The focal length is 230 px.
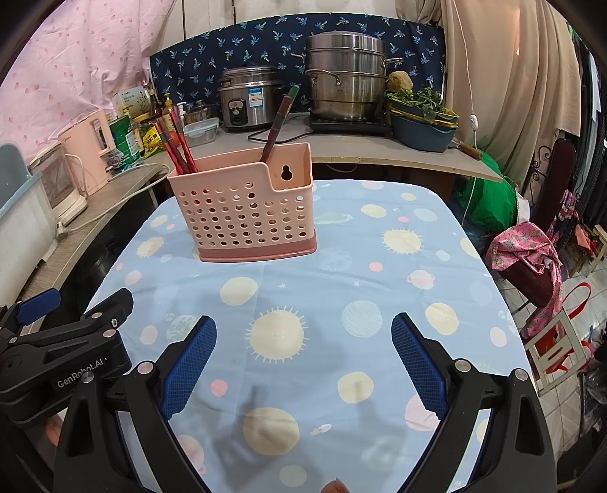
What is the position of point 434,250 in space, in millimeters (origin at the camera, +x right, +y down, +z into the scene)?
(204, -7, 333)

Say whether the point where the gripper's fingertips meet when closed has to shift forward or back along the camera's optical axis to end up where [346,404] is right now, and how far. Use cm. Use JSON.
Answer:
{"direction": "forward", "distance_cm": 6.1}

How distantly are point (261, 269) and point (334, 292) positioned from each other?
0.356 ft

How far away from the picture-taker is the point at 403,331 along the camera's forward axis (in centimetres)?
9.1

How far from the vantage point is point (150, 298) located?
29.5 centimetres

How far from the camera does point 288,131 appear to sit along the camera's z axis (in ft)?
2.449

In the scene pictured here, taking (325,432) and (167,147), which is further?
(167,147)

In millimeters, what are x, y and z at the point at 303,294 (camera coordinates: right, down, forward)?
(-2, 49, 291)

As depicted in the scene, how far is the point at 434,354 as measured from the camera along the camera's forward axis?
0.071 meters

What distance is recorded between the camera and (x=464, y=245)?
0.342m

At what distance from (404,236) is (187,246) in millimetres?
371

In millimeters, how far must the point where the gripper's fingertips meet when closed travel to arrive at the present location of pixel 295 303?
155

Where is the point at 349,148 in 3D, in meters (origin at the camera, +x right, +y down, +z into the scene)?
(0.125, -0.300, 0.606)

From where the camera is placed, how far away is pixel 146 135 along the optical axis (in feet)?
2.442

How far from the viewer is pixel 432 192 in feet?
1.586

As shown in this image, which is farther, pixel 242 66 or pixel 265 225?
pixel 242 66

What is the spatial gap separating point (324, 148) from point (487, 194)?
63.4 centimetres

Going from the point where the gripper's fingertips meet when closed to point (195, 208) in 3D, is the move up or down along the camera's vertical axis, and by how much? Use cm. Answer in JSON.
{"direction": "up", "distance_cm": 9.9}

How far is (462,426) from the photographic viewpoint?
0.039m

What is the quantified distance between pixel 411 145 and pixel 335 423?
743 mm

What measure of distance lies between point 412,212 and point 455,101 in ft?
2.734

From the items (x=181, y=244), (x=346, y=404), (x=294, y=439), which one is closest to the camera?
(x=294, y=439)

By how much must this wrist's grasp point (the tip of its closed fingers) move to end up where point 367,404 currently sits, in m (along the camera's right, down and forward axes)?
(0.059, 0.107, 0.059)

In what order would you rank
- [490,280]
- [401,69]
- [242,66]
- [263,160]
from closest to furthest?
[263,160], [490,280], [401,69], [242,66]

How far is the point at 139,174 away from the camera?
1.719 ft

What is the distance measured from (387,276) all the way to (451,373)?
24.8cm

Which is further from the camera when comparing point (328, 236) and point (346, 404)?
point (328, 236)
